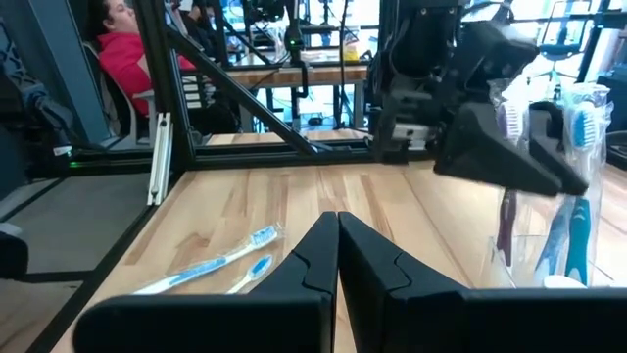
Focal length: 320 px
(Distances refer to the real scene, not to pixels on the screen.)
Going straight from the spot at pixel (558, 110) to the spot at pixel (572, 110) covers 0.9 cm.
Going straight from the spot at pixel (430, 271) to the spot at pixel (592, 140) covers 20.0 cm.
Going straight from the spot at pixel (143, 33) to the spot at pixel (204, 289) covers 37.5 cm.
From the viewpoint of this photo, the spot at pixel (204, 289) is 31.2 cm away.
